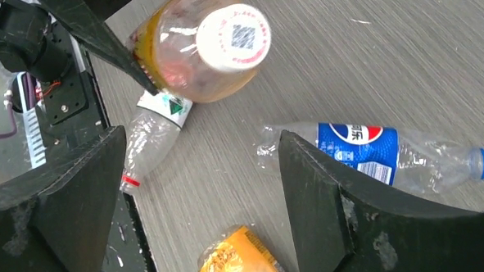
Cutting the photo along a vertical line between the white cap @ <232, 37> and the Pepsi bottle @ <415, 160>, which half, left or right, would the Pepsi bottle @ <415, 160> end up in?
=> right
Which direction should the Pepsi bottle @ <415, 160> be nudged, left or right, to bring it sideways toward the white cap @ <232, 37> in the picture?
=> left
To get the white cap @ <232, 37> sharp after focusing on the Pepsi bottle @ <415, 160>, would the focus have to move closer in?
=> yes
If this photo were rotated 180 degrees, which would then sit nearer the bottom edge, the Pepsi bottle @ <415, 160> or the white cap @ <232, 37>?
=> the white cap
